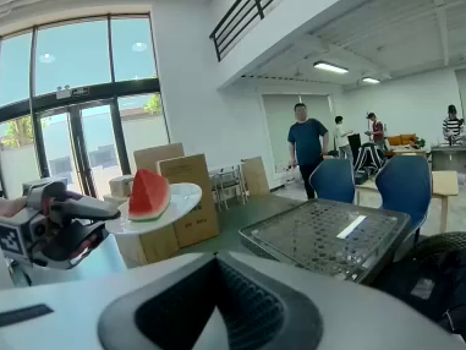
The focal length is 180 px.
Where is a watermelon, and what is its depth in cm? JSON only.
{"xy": [148, 193], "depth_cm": 24.4}
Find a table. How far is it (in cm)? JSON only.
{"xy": [325, 229], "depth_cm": 77.1}
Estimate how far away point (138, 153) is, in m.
2.396
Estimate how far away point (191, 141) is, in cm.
378.8
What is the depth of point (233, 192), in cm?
390.2
